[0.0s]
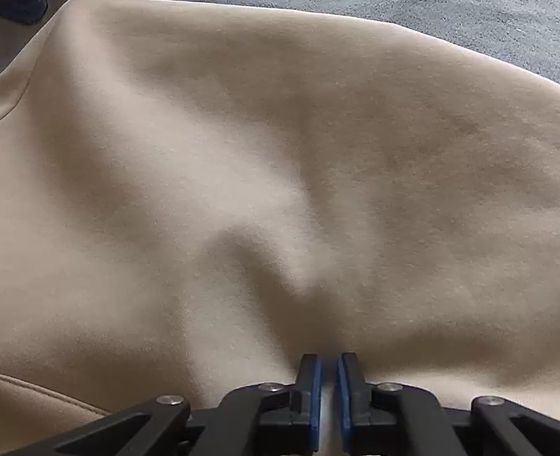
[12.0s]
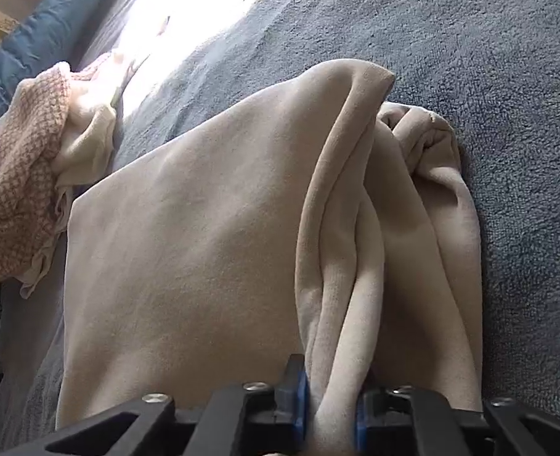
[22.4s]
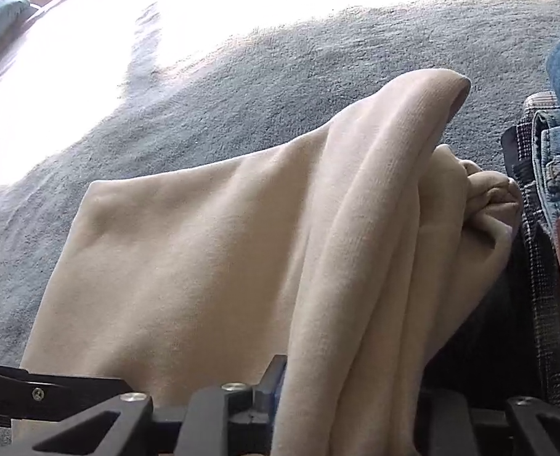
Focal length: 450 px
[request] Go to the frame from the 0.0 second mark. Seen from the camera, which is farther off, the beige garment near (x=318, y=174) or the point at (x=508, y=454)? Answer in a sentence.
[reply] That would be the beige garment near (x=318, y=174).
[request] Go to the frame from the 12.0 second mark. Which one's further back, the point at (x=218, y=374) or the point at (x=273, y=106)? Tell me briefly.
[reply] The point at (x=273, y=106).
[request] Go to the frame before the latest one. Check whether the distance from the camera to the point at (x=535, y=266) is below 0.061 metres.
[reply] No
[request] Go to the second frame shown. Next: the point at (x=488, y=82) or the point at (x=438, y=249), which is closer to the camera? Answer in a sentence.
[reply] The point at (x=438, y=249) is nearer.
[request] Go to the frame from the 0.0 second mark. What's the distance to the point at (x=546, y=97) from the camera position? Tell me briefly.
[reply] Close to 0.159 metres.
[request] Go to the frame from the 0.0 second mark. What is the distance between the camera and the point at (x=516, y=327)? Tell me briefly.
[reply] 0.129 metres.
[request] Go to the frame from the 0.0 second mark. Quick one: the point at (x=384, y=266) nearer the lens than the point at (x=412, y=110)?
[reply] Yes
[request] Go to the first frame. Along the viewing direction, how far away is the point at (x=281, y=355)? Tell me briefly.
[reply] About 0.142 metres from the camera.
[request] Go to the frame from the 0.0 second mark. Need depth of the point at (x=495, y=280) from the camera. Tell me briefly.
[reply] Approximately 0.137 metres.
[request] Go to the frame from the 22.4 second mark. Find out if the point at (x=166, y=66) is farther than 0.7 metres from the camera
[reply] No
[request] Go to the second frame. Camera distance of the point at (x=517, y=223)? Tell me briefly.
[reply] About 0.156 metres from the camera.
